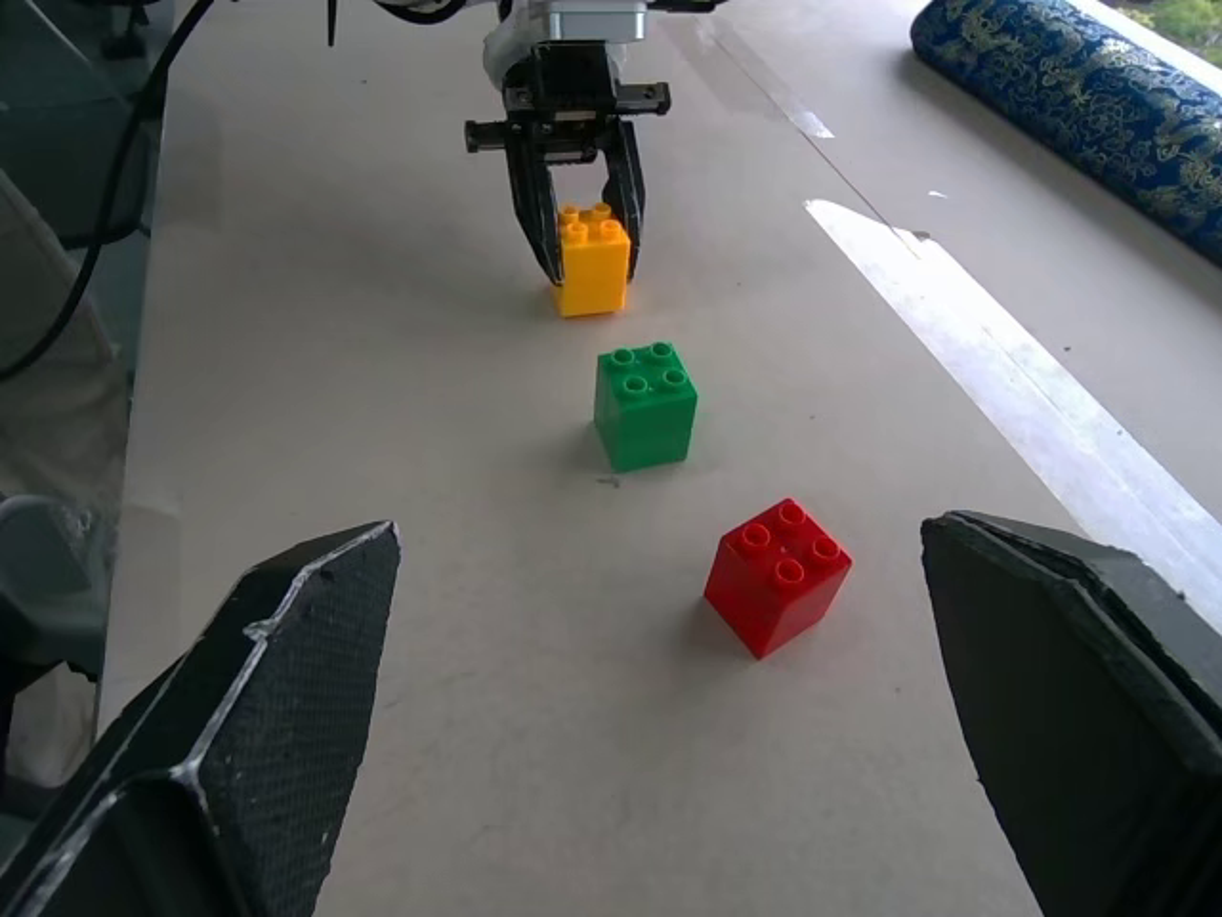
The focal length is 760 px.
> i need the depth for the yellow brick
(1) 36 inches (2) 26 inches (3) 18 inches (4) 13 inches
(4) 13 inches
> what length is the yellow brick
(1) 1 inch (2) 2 inches
(2) 2 inches
> will need to grip the yellow brick, how wide is it
A rough figure will do.
1 inch
